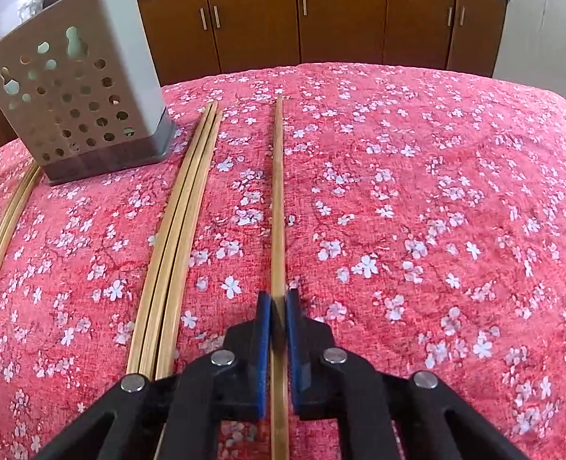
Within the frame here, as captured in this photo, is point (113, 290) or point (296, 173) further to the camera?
point (296, 173)

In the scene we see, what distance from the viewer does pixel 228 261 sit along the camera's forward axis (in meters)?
0.145

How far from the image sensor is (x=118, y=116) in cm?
16.9

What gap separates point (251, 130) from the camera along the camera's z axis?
216 mm

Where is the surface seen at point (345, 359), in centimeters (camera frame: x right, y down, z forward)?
(1.8, 3.6, 7.5)

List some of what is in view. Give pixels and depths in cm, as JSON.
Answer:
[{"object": "holder", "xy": [75, 85], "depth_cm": 14.0}, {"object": "single chopstick", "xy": [277, 202], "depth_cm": 16.5}]

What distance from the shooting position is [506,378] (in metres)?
0.093

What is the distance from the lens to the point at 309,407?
64 millimetres

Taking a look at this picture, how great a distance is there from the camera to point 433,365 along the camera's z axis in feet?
0.343

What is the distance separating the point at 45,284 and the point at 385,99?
31.1 cm

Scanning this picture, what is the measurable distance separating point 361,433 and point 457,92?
341 millimetres

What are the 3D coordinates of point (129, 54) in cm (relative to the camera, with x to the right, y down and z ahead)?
(-9.7, -11.0, 14.1)

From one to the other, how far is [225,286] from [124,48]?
155mm

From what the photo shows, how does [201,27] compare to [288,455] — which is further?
[201,27]

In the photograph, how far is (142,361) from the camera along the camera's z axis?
4.41 inches

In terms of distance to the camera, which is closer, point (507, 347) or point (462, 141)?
point (507, 347)

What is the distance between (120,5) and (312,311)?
0.672 ft

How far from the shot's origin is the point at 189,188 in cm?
17.5
